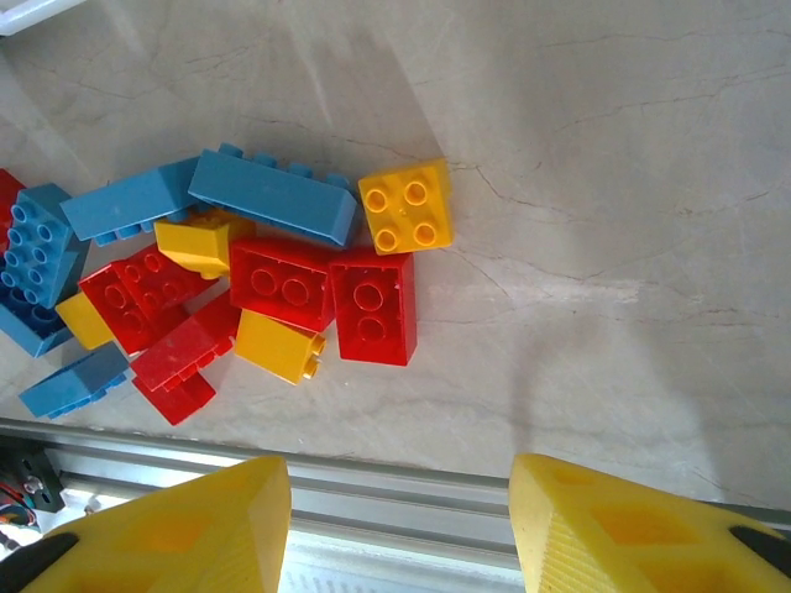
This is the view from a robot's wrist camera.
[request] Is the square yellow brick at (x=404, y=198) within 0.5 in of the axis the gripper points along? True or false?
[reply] False.
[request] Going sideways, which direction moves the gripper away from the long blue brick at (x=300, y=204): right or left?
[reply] Right.
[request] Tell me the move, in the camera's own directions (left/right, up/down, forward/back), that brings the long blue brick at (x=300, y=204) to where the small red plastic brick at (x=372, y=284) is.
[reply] Right: 1.1 in, then down: 1.2 in, then forward: 0.6 in.
